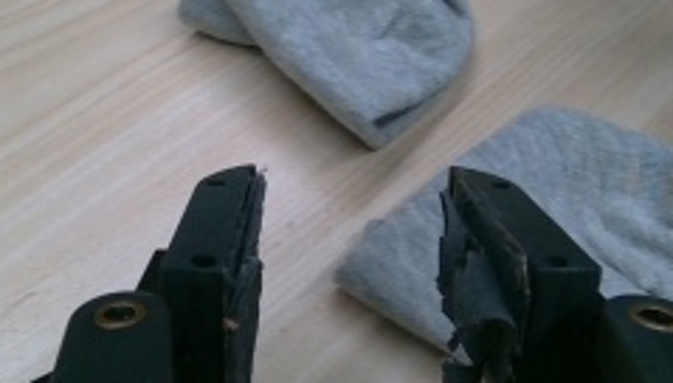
Input: Estimate the camera's range to the point at <533, 156>. (in centimeters) Leave out the unit.
Output: 15.5
Input: Would you say the point at <60, 274> or the point at <370, 32> is farther from the camera?
Output: point at <370, 32>
Input: How much distance separates the camera from the point at <384, 285> (centimeters)? Leave out the unit.
Output: 13.8
Input: Find which of the point at <274, 80> and the point at <533, 9> lies farther from the camera.
Output: point at <533, 9>
Input: distance from camera to the point at <491, 156> (centimeters)? Leave out the unit.
Output: 15.1
